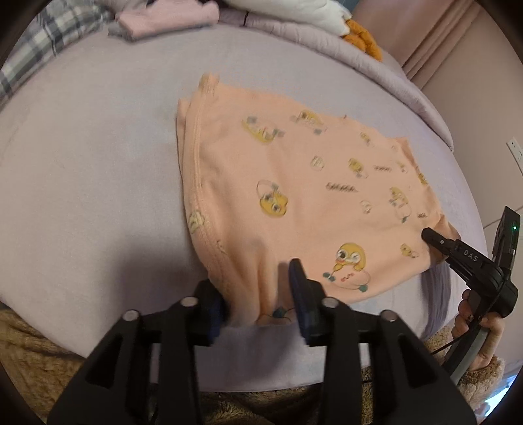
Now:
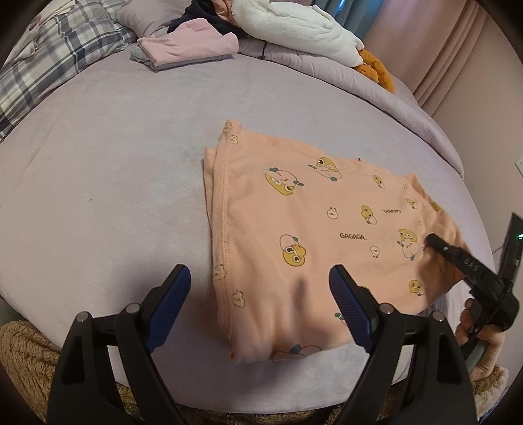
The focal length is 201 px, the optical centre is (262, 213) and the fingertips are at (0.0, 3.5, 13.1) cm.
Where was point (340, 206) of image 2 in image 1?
[326, 157]
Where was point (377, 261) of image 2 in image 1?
[368, 217]
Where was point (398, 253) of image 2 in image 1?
[390, 212]
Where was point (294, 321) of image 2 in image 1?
[276, 280]
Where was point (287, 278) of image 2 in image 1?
[267, 228]
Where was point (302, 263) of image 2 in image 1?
[283, 213]
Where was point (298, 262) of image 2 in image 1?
[278, 211]
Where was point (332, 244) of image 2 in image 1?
[317, 195]
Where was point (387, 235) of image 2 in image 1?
[378, 192]
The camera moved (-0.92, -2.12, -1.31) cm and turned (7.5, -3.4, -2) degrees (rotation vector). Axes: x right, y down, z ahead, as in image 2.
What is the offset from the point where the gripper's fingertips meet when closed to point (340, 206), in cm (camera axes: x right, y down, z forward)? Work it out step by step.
Same point in image 1: (326, 157)
Lens distortion: too large to triangulate
Estimated depth ≈ 19.7 cm
Right of the camera ≈ 8.1 cm
Down from the camera ≈ -0.7 cm
From the fingertips = (right, down, depth) - fingertips = (8.1, -0.7, 19.7) - (0.0, 3.5, 13.1) = (8.1, -4.2, 6.6) cm
If I closed now, would that point be between the fingertips? no
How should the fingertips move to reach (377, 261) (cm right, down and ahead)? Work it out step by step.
Same point in image 1: (368, 217)
Lens distortion: too large to triangulate
Estimated depth ≈ 17.2 cm
Right of the camera ≈ 11.4 cm
Down from the camera ≈ 4.8 cm
From the fingertips = (right, down, depth) - fingertips = (11.4, 4.8, 17.2) - (0.0, 3.5, 13.1) = (11.4, 1.3, 4.1) cm
If I closed now, would that point be between the fingertips? no
